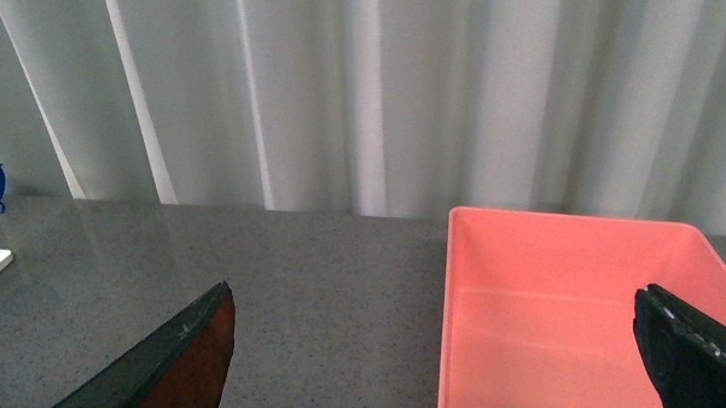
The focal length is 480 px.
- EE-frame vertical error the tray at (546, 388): 29.3 centimetres down
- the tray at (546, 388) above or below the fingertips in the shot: below
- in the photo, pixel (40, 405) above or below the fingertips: below
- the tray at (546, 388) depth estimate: 42.2 centimetres
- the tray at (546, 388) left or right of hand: right
